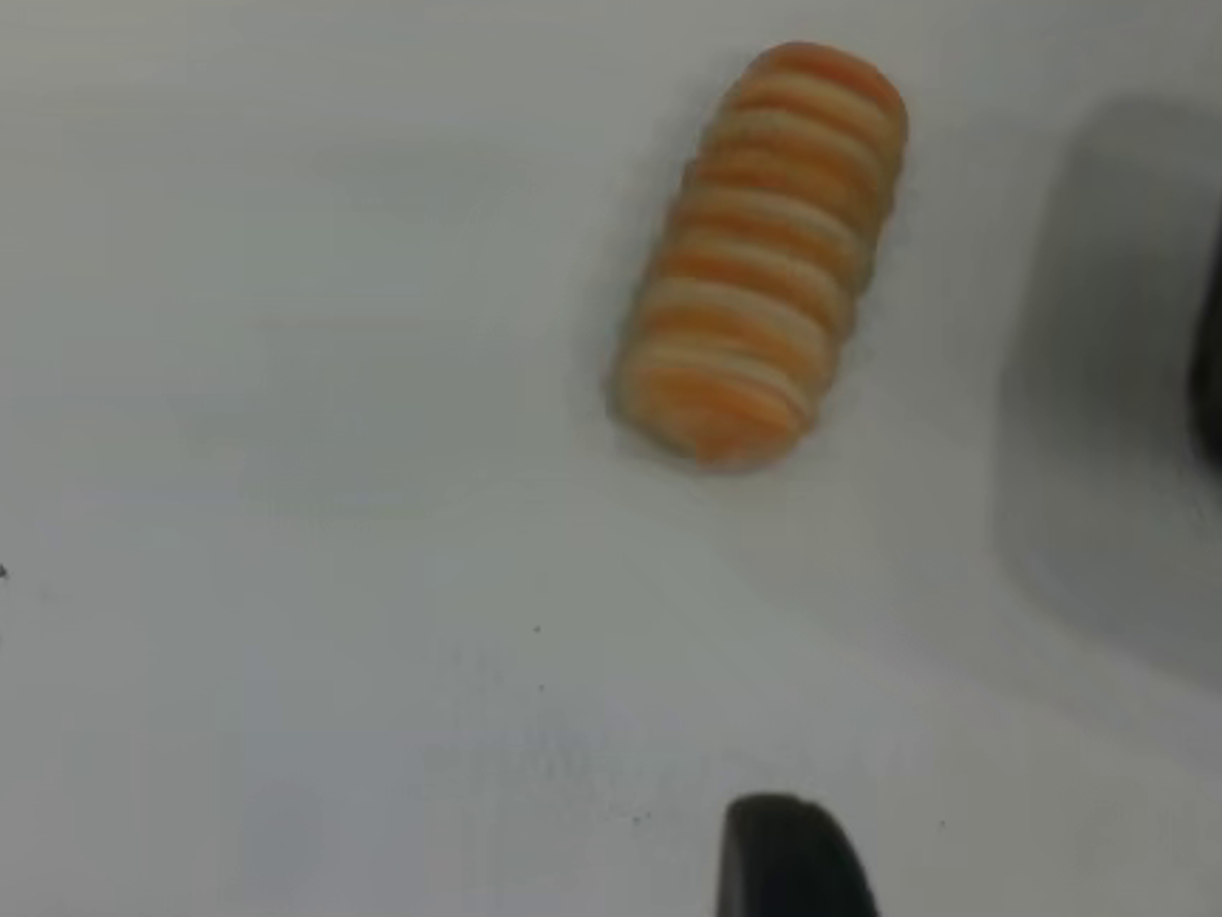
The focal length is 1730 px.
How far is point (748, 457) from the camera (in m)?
0.519
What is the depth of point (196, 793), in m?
0.475
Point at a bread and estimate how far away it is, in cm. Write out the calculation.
Pixel: (759, 292)
Edge pixels: (666, 217), (864, 294)
Span in the image = sqrt((864 - 666)^2 + (294 - 217)^2) = 212 px
Physical span: about 6.4 cm
Distance = focal length * physical span / span in the image = 1730 * 6.4 / 212 = 52.2 cm
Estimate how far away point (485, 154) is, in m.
0.562
